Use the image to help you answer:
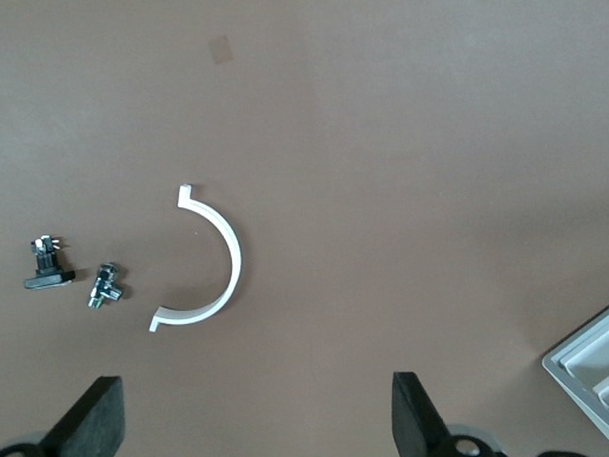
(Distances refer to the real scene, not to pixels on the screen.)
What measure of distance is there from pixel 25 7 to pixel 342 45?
0.379m

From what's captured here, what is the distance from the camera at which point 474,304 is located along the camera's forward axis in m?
0.593

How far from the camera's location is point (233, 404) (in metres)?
0.628

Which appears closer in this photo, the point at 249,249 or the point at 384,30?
the point at 384,30

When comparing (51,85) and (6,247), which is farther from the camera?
(6,247)

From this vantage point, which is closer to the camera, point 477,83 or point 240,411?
point 477,83

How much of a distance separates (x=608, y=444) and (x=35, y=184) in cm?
82.9

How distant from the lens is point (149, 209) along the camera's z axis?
1.871 ft

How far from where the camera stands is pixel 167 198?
1.860 feet

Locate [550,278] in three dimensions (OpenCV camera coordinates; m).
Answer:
(0.310, 0.063, 0.585)

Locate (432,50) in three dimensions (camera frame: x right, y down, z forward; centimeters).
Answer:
(14.9, -20.8, 52.7)

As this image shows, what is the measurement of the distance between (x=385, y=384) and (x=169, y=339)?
0.970ft

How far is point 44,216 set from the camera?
573mm

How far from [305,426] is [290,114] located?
419mm

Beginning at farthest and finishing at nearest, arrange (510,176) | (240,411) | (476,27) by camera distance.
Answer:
1. (240,411)
2. (510,176)
3. (476,27)

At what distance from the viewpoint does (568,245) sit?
575 mm

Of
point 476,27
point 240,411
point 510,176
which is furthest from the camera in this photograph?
point 240,411

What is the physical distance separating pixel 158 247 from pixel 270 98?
236mm

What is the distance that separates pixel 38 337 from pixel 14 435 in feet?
0.521

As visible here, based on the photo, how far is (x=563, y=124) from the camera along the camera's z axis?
54.4 cm

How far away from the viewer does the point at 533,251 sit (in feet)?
1.894

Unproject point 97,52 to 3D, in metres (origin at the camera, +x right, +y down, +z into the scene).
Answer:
(-0.249, -0.211, 0.529)

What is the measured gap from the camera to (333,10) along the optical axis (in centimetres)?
51.8
